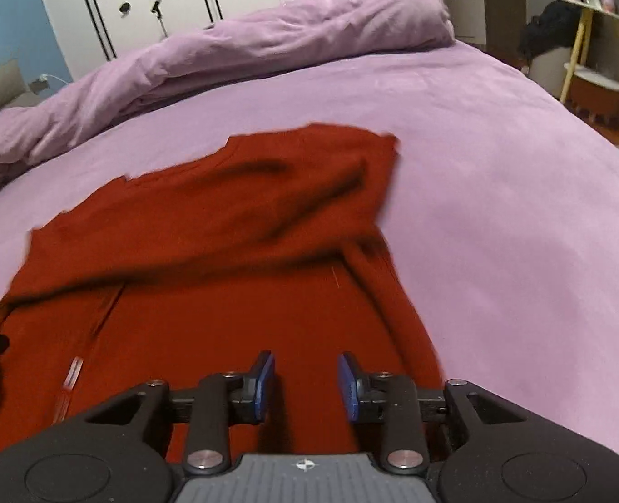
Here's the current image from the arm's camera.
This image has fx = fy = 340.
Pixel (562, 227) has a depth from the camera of 7.7 inches.
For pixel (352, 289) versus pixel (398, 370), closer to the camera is pixel (398, 370).
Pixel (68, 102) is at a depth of 29.4 inches.
